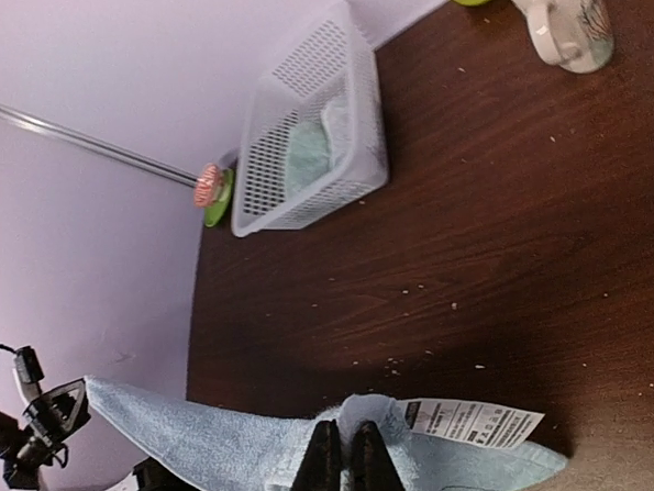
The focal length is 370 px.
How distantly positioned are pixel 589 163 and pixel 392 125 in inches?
11.01

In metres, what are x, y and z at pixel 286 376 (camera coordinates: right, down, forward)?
(-0.061, 0.195, 0.532)

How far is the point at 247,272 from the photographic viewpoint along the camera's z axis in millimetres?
700

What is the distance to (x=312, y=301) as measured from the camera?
0.531 meters

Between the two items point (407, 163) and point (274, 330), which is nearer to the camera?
point (407, 163)

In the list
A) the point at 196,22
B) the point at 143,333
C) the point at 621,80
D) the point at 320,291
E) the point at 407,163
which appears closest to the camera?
the point at 621,80

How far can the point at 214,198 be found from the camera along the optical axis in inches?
33.32

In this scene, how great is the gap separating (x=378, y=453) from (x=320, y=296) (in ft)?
1.468

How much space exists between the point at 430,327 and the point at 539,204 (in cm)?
16.7

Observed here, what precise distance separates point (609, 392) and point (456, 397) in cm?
14.7

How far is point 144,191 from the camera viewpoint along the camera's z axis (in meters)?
0.941

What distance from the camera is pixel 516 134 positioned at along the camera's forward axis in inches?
13.59

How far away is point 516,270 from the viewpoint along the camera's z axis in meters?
0.316

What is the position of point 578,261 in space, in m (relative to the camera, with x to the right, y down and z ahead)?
(0.215, 0.015, 0.269)

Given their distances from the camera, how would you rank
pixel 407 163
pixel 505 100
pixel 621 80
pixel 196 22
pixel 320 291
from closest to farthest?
pixel 621 80 → pixel 505 100 → pixel 407 163 → pixel 320 291 → pixel 196 22

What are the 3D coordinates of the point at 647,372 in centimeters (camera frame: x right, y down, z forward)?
(24.5, 10.0, 19.9)

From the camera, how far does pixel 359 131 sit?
391 mm

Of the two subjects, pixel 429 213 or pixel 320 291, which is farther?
pixel 320 291

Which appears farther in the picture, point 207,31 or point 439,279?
point 207,31

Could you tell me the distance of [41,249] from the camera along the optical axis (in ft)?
2.316

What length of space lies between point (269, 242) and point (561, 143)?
497mm

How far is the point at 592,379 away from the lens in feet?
0.767

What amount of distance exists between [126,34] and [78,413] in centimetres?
65.4
